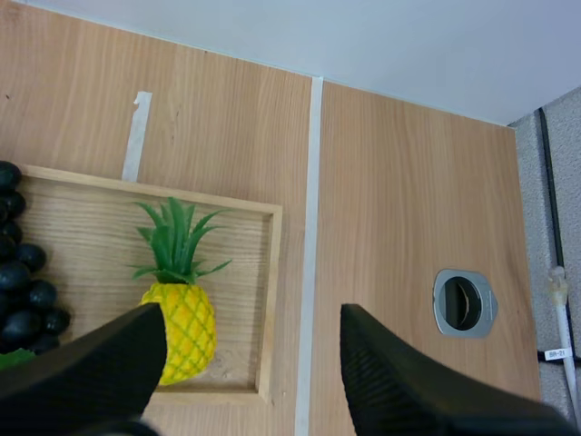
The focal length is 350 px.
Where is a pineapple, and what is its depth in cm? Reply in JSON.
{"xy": [190, 331], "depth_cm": 22.7}
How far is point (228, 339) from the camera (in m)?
0.28
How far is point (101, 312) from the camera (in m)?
0.26
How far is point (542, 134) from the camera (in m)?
0.41
